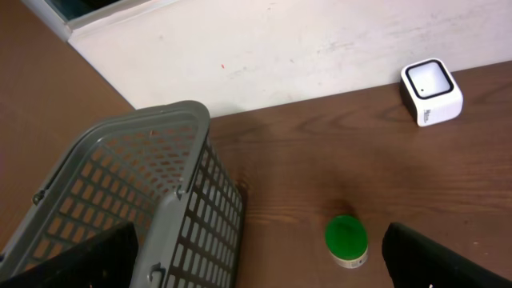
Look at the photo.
**tool tip to the green-lidded jar, distance please
A) 36.7cm
B) 52.8cm**
A

